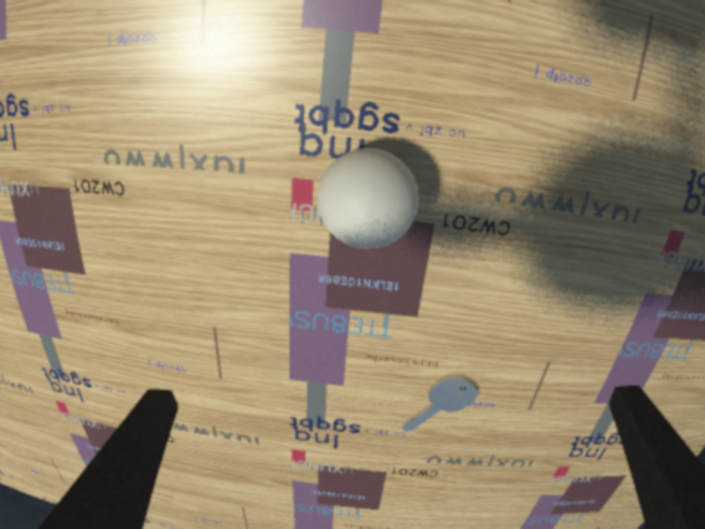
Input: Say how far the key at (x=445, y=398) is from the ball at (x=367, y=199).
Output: 5.7 inches
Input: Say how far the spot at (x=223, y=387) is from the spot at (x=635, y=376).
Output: 9.8 inches
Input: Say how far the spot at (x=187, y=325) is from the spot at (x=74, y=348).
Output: 3.7 inches
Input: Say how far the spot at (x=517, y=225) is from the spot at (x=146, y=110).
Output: 7.0 inches
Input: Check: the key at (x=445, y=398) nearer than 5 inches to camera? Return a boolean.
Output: False
